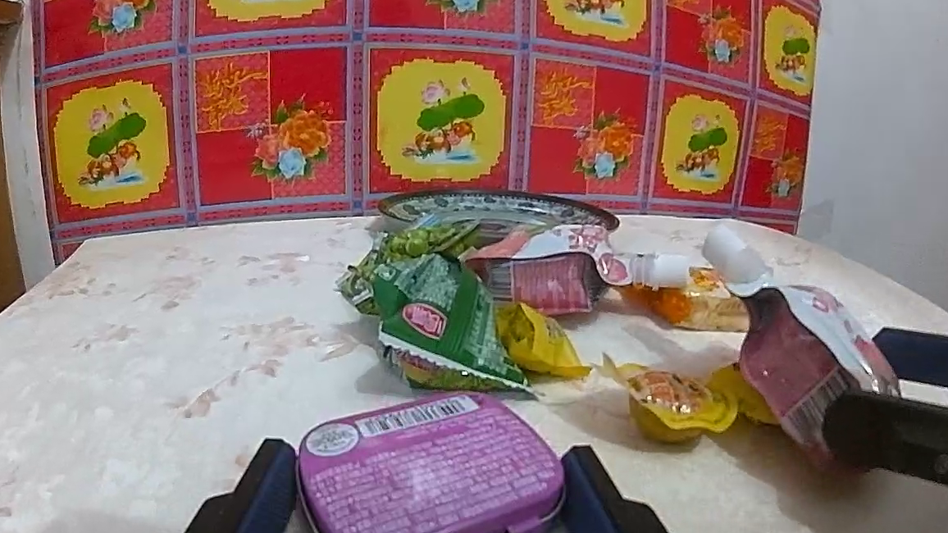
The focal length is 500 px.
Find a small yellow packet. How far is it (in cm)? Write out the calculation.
Location: (534, 341)
Edge pixels: (509, 304), (560, 377)
Size in the image = sqrt((560 - 509)^2 + (377 - 304)^2) = 89 px
True size: about 3.2 cm
Depth = focal length * true size / size in the image = 500 * 3.2 / 89 = 18.0 cm
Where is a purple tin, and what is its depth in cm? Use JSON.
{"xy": [415, 493], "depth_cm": 10.0}
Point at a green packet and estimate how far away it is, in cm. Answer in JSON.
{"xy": [438, 315], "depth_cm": 15.4}
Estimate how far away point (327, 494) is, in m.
0.099
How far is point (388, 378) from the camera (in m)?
0.172
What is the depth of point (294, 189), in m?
0.409
